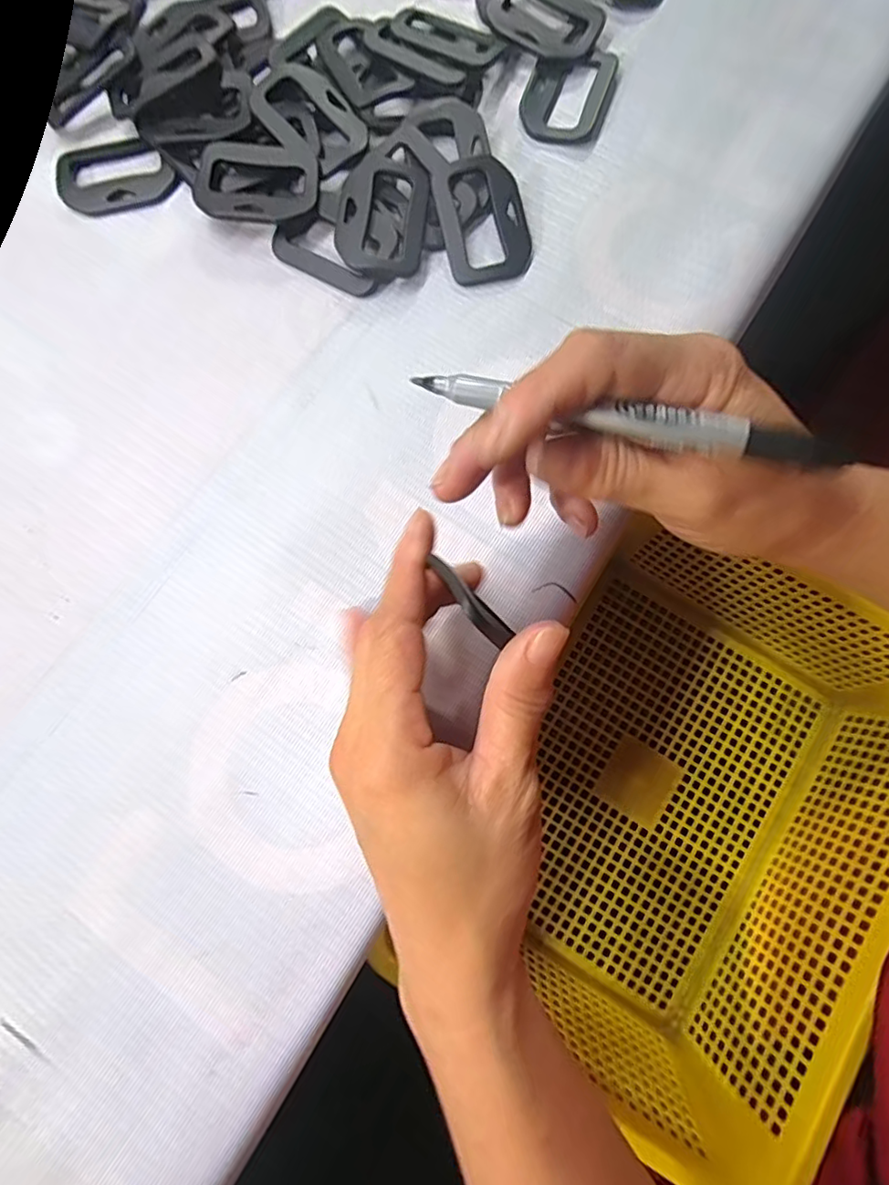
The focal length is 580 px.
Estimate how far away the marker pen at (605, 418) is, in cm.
16.7
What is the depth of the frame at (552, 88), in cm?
30.3
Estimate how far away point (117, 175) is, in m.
0.296
